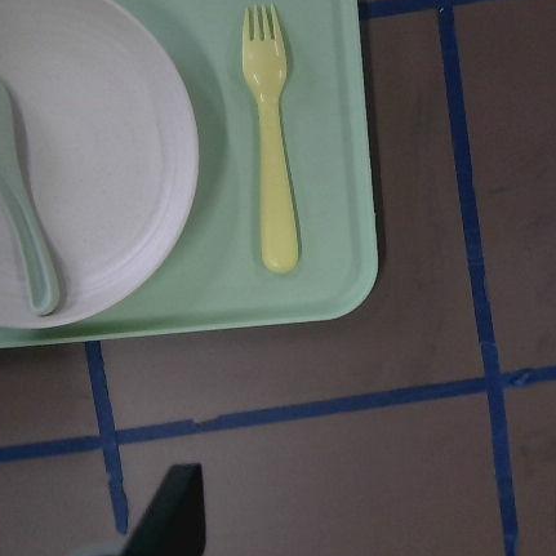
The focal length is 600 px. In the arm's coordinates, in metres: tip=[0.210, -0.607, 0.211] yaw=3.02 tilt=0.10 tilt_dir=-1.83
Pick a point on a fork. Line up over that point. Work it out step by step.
Fork: pixel (262, 41)
Where the gripper would land: (350, 351)
Error right in the image: about -0.049 m
Error up in the image: about 0.186 m
Image right, in the arm's axes = (cos(yaw), sin(yaw)) = (cos(3.02), sin(3.02)) = (-0.993, 0.121)
Image up, in the arm's axes = (-sin(yaw), cos(yaw)) = (-0.121, -0.993)
Move = error right * image right + error up * image up = -0.049 * (-0.993, 0.121) + 0.186 * (-0.121, -0.993) = (0.026, -0.191) m
New position = tip + move = (0.210, -0.607) + (0.026, -0.191) = (0.236, -0.798) m
Length of the move = sqrt(0.026^2 + (-0.191)^2) = 0.193 m
Already lined up (within 0.02 m)? 0.193 >= 0.02, so no
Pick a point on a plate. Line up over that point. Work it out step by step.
Plate: pixel (107, 138)
Where the gripper would land: (350, 351)
Error right in the image: about -0.143 m
Error up in the image: about 0.133 m
Image right, in the arm's axes = (cos(yaw), sin(yaw)) = (cos(3.02), sin(3.02)) = (-0.993, 0.121)
Image up, in the arm's axes = (-sin(yaw), cos(yaw)) = (-0.121, -0.993)
Move = error right * image right + error up * image up = -0.143 * (-0.993, 0.121) + 0.133 * (-0.121, -0.993) = (0.126, -0.149) m
New position = tip + move = (0.210, -0.607) + (0.126, -0.149) = (0.336, -0.756) m
Length of the move = sqrt(0.126^2 + (-0.149)^2) = 0.195 m
Already lined up (within 0.02 m)? 0.195 >= 0.02, so no
